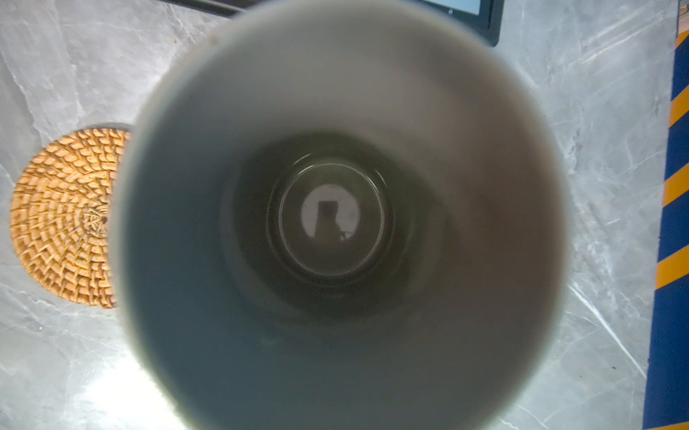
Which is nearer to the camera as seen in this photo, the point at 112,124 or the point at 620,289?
the point at 112,124

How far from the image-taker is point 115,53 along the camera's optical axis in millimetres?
163

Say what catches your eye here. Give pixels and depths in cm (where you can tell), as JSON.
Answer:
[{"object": "rattan coaster", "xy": [60, 216], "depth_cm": 15.4}, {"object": "grey mug", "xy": [335, 223]}]

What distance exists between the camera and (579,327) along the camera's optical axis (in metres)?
0.199

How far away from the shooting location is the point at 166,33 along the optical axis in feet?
0.545

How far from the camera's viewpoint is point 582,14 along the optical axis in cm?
20.3

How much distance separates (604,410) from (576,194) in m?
0.170

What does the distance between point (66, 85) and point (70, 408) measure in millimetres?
199

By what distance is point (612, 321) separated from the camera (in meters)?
0.203

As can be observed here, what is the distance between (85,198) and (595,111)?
390mm

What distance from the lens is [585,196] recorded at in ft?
0.661

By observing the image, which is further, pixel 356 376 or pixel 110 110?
pixel 110 110

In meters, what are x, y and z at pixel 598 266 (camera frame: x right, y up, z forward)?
(0.220, -0.046, 0.202)

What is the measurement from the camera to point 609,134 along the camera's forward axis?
20.5cm

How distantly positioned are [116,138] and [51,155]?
39mm

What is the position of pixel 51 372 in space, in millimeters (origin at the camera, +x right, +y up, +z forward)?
(-184, -100, 156)

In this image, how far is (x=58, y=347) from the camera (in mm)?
157

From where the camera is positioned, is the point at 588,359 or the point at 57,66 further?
the point at 588,359
